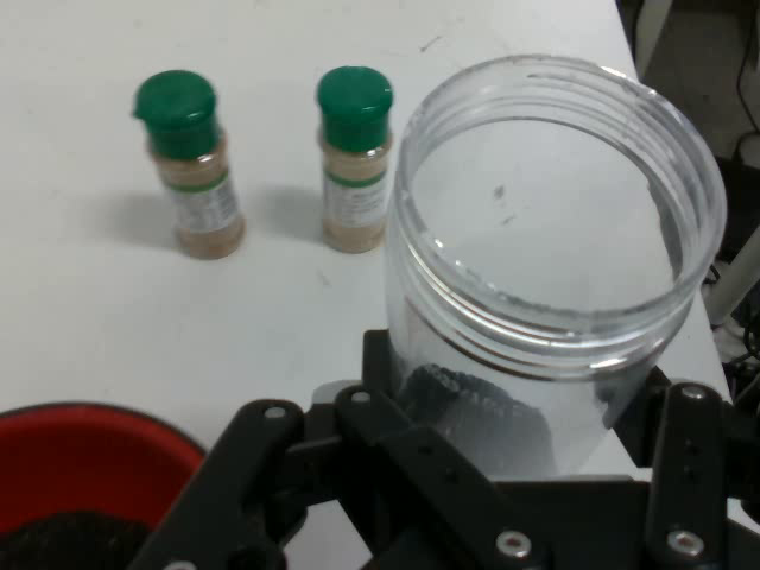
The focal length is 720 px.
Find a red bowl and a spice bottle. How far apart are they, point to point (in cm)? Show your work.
Red bowl: pixel (109, 460), depth: about 29.0 cm
Spice bottle: pixel (175, 103), depth: about 31.7 cm
Offset in the image plane: about 15.1 cm
Depth offset = 31.7 - 29.0 = 2.7 cm
Distance = sqrt(offset in the image plane^2 + depth offset^2) = sqrt(15.1^2 + 2.7^2) = 15.3 cm
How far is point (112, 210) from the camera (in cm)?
41.0
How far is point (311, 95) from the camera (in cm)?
47.0
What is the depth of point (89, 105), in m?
0.455
